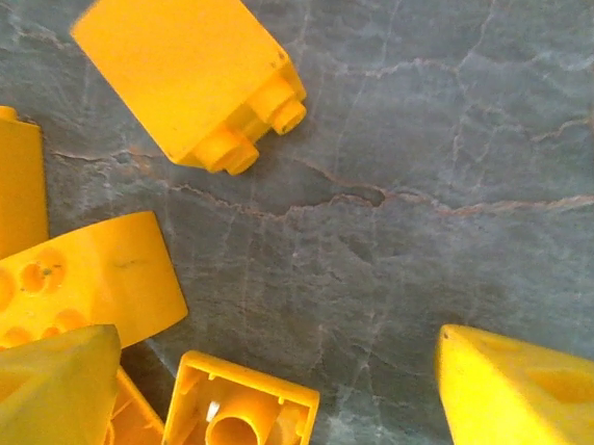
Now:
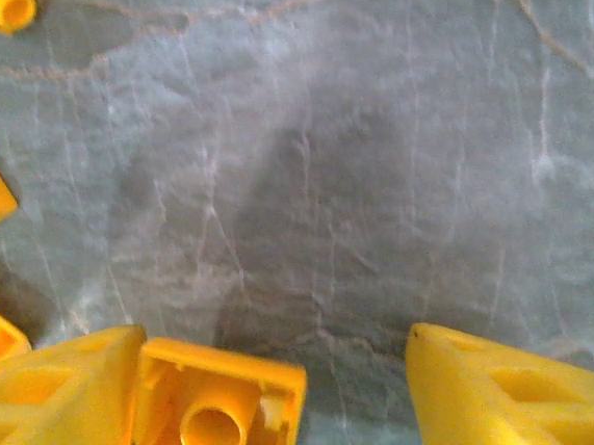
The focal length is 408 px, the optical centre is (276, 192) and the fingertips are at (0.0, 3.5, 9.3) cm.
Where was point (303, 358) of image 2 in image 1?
out of view
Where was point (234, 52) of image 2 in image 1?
[419, 237]
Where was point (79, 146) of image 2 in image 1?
[257, 278]
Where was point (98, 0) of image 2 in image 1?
[307, 163]
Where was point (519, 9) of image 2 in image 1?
out of view
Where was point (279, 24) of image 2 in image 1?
[465, 224]
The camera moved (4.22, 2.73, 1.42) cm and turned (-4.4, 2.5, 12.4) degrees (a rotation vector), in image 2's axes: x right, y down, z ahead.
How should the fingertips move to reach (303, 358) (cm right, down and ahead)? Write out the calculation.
In image 1: out of view, so can't triangulate
Depth by eye ~ 9.7 cm
Right of the camera = (x - centre x) * depth / focal length = (303 - 276) * 9.7 / 408 = 0.6 cm
Down from the camera = (y - centre y) * depth / focal length = (358 - 192) * 9.7 / 408 = 3.9 cm
Offset = (right, down, depth) - fingertips = (0.6, 3.9, 9.7) - (0.0, 3.5, 9.3) = (0.6, 0.4, 0.4) cm
Is that point where the fingertips would close? yes
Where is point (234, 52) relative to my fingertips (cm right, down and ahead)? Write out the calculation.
In image 1: (419, 237)
Lens distortion: small
Corrected for the turn = (419, 237) rotated by (4.4, -2.5, -12.4) degrees = (402, 176)
Shift in x = 402 - 234 = 168 px
Pixels from centre = 402 - 276 = 126 px
Depth = (focal length * move right - pixels from centre * move ahead) / shift = (408 * 4.22 - 126 * 1.42) / 168 = (1721.76 - 178.92) / 168 = 1542.84 / 168 = 9.2 cm
Right of the camera = (x - centre x) * depth / focal length = (234 - 276) * 9.2 / 408 = -0.9 cm
Down from the camera = (y - centre y) * depth / focal length = (52 - 192) * 9.2 / 408 = -3.2 cm
Offset = (right, down, depth) - fingertips = (-0.9, -3.2, 9.2) - (0.0, 3.5, 9.3) = (-0.9, -6.7, -0.1) cm
Is that point where the fingertips would close? no
